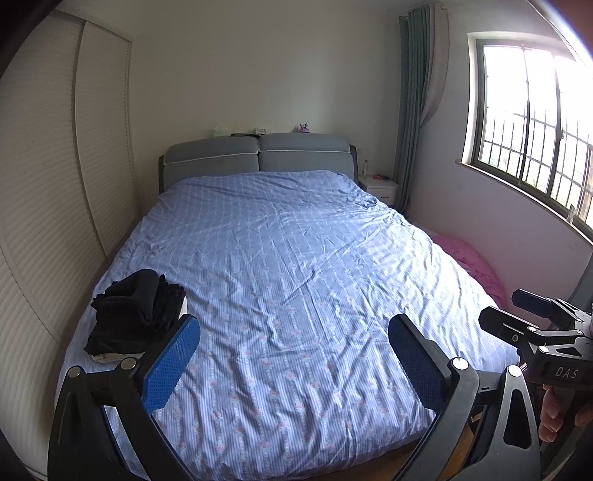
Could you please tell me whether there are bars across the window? Yes, there are bars across the window.
What's the depth of the white nightstand seen at (x=382, y=187) in this frame (cm)? Answer in a sentence. The camera is separated from the white nightstand seen at (x=382, y=187) by 230 centimetres.
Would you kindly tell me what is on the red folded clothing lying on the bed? The folded clothing on the bed is actually black, not red, and nothing is clearly visible on top of it.
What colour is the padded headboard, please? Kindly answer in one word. Grey
